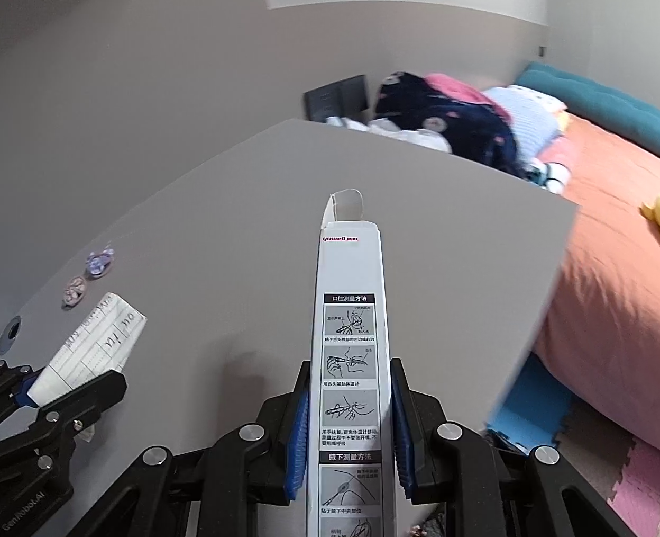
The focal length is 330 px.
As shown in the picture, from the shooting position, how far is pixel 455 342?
0.203 metres

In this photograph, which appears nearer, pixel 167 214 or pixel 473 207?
pixel 473 207

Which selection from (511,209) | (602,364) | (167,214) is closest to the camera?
(511,209)

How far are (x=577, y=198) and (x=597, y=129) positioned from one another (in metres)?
0.899

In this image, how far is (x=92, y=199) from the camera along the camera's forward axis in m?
0.363

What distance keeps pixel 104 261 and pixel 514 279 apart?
42.8cm

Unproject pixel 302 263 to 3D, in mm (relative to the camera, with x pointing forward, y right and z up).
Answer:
(278, -23, 4)

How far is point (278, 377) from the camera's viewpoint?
0.205m

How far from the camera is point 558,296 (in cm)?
63.1

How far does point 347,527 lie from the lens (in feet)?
0.227

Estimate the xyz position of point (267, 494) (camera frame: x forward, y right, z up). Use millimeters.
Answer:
(64, -16, -54)

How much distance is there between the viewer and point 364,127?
0.608 meters

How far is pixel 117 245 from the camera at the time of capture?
35.5 cm

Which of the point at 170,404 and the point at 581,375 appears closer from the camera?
the point at 170,404

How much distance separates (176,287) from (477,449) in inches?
11.09

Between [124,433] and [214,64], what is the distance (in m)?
0.488

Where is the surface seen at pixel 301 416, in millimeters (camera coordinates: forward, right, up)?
(88, -9, -43)

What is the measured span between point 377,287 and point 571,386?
955 millimetres

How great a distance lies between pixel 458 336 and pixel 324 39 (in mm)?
591

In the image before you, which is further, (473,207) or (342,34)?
(342,34)

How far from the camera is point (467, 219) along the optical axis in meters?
0.290

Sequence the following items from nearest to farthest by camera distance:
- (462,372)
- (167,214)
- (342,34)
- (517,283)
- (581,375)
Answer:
1. (462,372)
2. (517,283)
3. (167,214)
4. (342,34)
5. (581,375)

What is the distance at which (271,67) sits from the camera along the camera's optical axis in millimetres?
479
